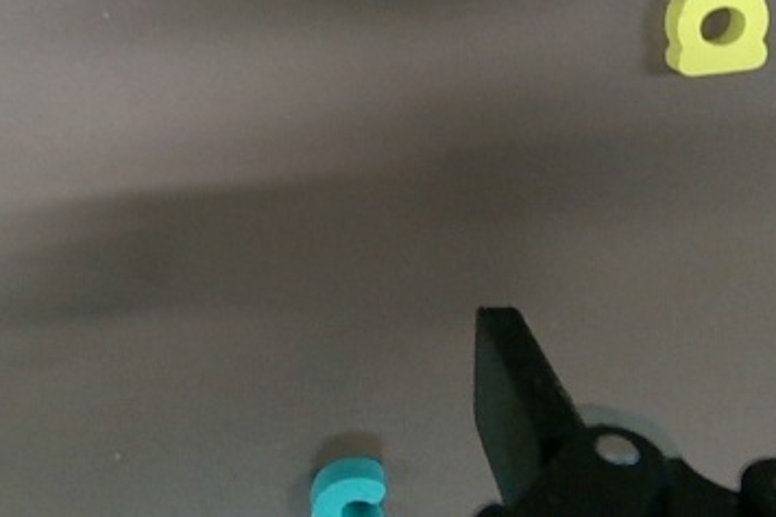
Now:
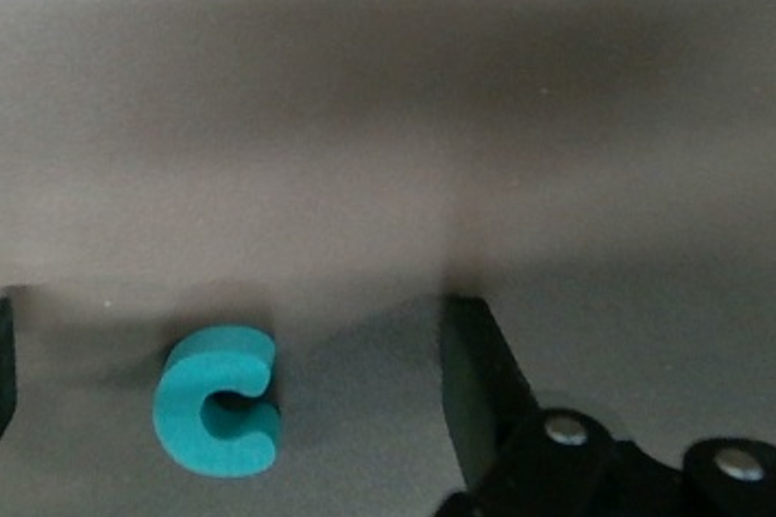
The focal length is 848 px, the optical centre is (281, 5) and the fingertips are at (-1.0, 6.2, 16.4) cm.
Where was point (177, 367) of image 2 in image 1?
[324, 492]
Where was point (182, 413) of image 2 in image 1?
[328, 515]
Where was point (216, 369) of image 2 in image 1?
[349, 489]
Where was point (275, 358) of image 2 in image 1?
[380, 477]
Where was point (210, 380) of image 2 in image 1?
[345, 496]
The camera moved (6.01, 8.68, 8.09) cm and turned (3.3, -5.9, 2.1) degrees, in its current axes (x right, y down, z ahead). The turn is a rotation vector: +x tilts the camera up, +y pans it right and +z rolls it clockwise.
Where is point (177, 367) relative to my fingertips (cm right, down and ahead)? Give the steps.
Match in image 1: (324, 492)
Lens distortion: small
Without the rotation = (324, 492) rotated by (-3.3, 5.9, -2.1) degrees = (435, 562)
Parallax in x = 435 − 177 = 258 px
Pixels from centre = 435 − 281 = 154 px
Depth = (focal length × move right − pixels from centre × move ahead) ÷ parallax = (848 × 6.01 − 154 × 8.09) ÷ 258 = (5096.48 − 1245.86) ÷ 258 = 3850.62 ÷ 258 = 14.9 cm
Right of the camera = (x − centre x) × depth ÷ focal length = (177 − 281) × 14.9 ÷ 848 = -1.8 cm
Down from the camera = (y − centre y) × depth ÷ focal length = (367 − 5) × 14.9 ÷ 848 = 6.4 cm
Offset = (right, down, depth) − fingertips = (-1.8, 6.4, 14.9) − (-1.0, 6.2, 16.4) = (-0.8, 0.2, -1.5) cm
Would the fingertips close on that exact spot? yes
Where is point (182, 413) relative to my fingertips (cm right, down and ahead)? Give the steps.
Match in image 1: (328, 515)
Lens distortion: small
Without the rotation = (328, 515) rotated by (-3.3, 5.9, -2.1) degrees = (441, 587)
Parallax in x = 441 − 182 = 259 px
Pixels from centre = 441 − 281 = 160 px
Depth = (focal length × move right − pixels from centre × move ahead) ÷ parallax = (848 × 6.01 − 160 × 8.09) ÷ 259 = (5096.48 − 1294.4) ÷ 259 = 3802.08 ÷ 259 = 14.7 cm
Right of the camera = (x − centre x) × depth ÷ focal length = (182 − 281) × 14.7 ÷ 848 = -1.7 cm
Down from the camera = (y − centre y) × depth ÷ focal length = (413 − 5) × 14.7 ÷ 848 = 7.1 cm
Offset = (right, down, depth) − fingertips = (-1.7, 7.1, 14.7) − (-1.0, 6.2, 16.4) = (-0.7, 0.9, -1.7) cm
Would the fingertips close on that exact spot? yes
